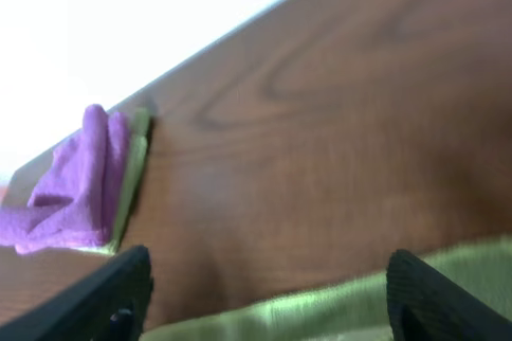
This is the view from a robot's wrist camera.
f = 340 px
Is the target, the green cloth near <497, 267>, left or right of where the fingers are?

Right

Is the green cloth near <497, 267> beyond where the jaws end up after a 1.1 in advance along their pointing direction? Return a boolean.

True

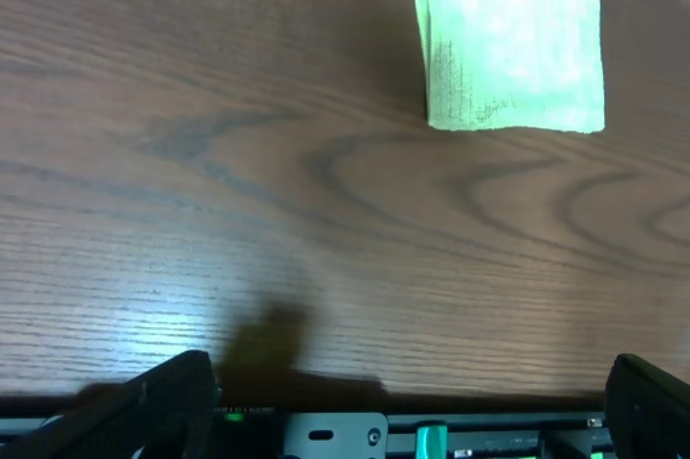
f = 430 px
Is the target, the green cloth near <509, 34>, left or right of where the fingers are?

Right

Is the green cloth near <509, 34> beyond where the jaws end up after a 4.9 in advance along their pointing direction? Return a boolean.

True

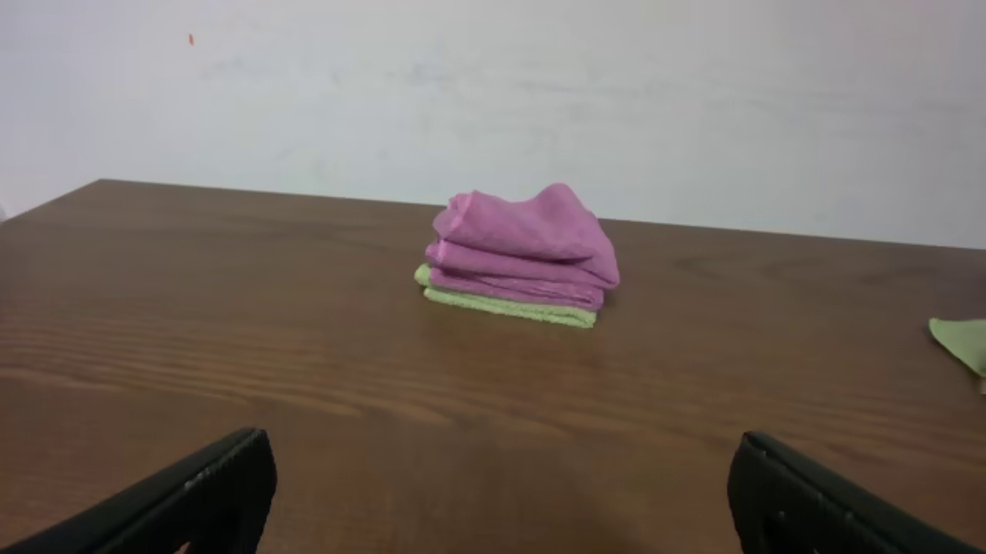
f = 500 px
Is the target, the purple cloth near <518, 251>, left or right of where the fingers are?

Right

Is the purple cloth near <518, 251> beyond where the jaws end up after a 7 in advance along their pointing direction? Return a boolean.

True

